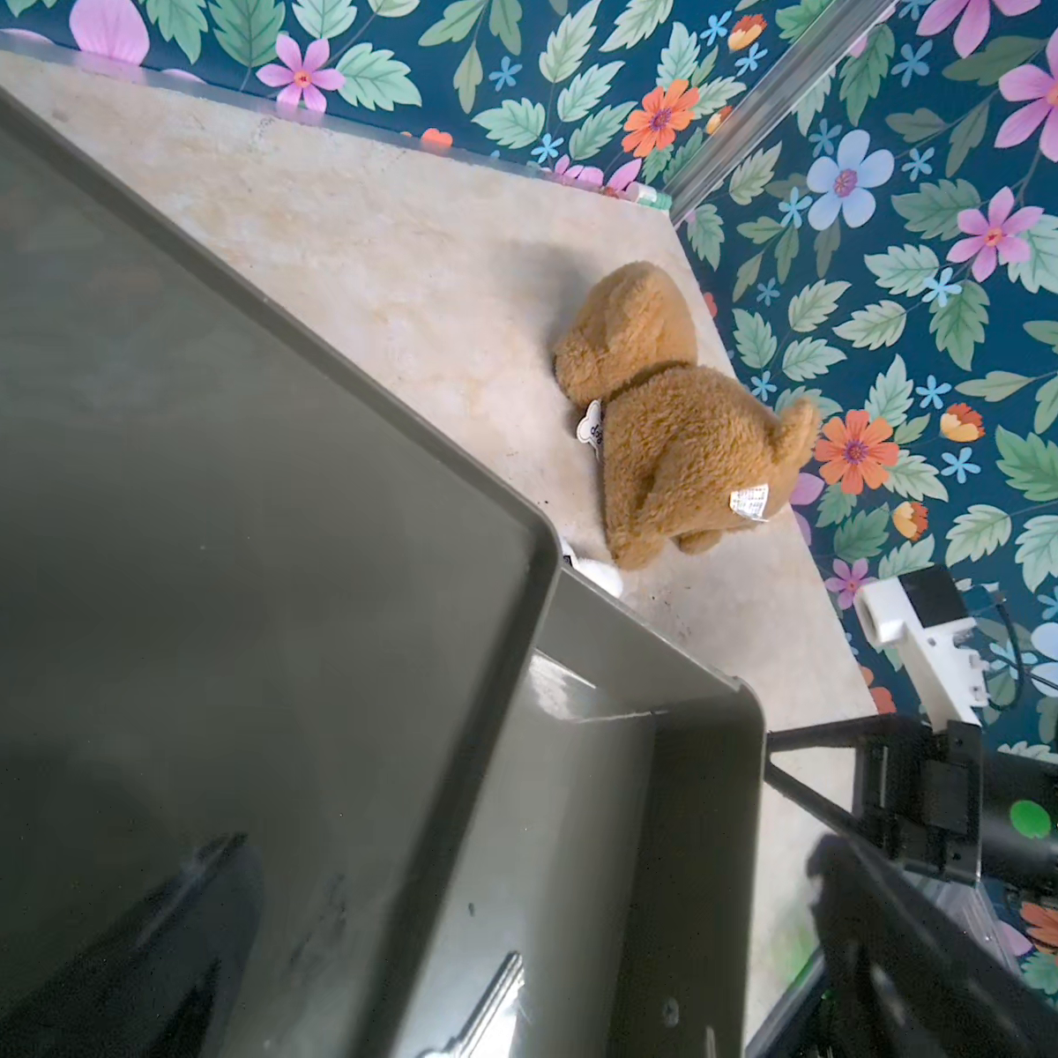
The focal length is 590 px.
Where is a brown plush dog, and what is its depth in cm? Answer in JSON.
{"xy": [693, 443], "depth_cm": 42.4}
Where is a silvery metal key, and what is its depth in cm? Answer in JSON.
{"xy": [505, 986], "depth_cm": 19.0}
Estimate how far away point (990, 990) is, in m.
0.069
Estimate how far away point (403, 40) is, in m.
0.462
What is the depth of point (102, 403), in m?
0.123
